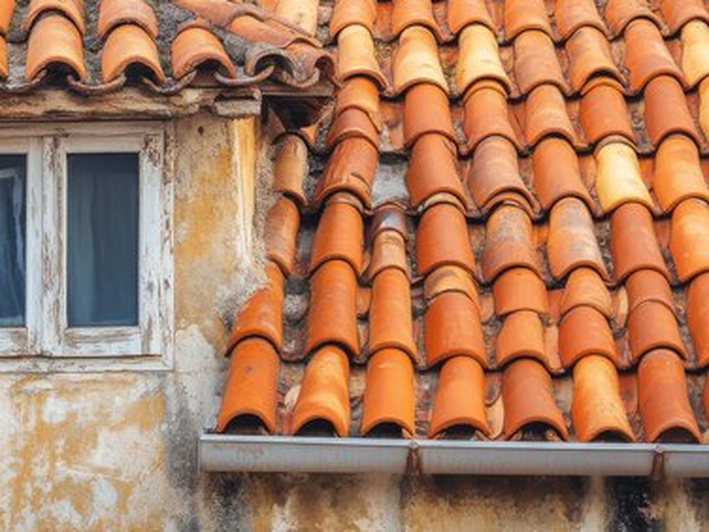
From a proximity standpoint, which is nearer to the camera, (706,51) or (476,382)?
(476,382)

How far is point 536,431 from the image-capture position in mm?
13037

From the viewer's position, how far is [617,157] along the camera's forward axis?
589 inches

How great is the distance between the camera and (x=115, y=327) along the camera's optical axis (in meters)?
13.7

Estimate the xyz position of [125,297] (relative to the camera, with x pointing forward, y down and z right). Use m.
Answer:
(13.80, 0.10, -0.73)

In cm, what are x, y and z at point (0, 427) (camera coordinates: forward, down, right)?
(1366, 51, -111)

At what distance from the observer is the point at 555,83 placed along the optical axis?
15706 millimetres

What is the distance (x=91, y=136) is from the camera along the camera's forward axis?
1378 centimetres

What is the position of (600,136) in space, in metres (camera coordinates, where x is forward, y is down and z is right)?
(15.17, -0.45, 0.86)

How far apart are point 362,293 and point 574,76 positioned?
2.03 m

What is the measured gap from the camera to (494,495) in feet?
43.7

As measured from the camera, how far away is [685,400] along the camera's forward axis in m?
13.1

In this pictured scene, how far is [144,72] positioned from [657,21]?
12.1ft

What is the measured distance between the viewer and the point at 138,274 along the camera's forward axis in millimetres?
13814

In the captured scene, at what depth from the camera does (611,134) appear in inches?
596

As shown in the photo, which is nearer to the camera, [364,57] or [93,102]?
[93,102]

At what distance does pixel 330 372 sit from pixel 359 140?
1.97m

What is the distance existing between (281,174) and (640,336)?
5.98 ft

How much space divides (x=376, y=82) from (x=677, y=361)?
107 inches

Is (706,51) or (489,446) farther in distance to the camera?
(706,51)

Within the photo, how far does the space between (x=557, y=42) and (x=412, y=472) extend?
3.79 m
